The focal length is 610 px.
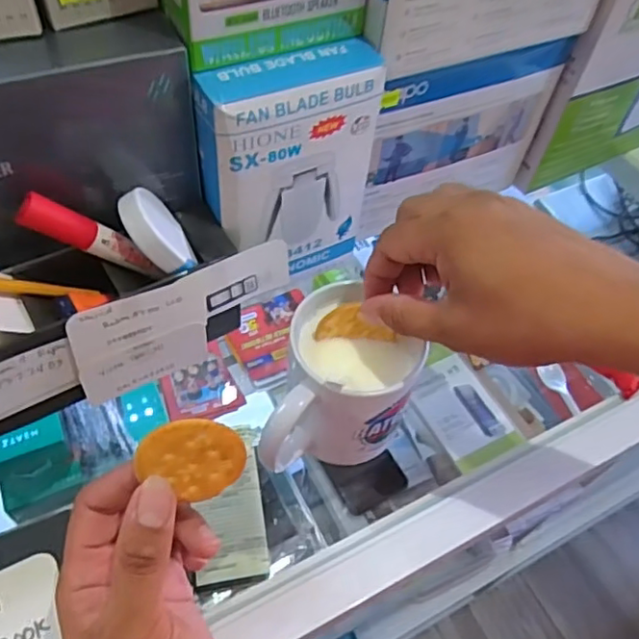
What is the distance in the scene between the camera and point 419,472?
0.871 m

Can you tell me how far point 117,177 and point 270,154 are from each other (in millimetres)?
97

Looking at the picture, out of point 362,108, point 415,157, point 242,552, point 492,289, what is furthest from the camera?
point 242,552

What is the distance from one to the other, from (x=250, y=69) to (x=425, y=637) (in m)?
1.308

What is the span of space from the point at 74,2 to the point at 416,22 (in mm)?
192

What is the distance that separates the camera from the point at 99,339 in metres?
0.373

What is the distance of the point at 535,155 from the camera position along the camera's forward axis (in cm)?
54.0

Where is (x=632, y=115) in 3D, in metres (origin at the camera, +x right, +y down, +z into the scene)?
(0.282, -0.183, 0.548)

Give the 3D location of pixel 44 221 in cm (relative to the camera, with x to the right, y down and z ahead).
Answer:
(-15.6, -5.5, 34.4)

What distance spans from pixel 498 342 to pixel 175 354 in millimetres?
233

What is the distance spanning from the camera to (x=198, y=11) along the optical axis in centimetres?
31.3

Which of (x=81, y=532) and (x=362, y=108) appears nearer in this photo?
(x=81, y=532)

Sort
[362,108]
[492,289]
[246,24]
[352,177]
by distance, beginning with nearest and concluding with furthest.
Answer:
1. [492,289]
2. [246,24]
3. [362,108]
4. [352,177]

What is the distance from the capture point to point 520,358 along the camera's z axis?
286 millimetres

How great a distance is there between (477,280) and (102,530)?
0.215 m

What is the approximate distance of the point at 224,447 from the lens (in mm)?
279

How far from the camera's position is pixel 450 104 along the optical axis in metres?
0.442

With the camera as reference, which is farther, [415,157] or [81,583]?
[415,157]

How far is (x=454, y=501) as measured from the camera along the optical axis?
1.308 ft

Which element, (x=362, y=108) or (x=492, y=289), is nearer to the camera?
(x=492, y=289)

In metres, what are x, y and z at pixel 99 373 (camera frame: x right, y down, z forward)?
(-0.143, 0.035, 0.395)

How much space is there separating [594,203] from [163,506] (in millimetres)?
795

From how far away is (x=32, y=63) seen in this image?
0.332m
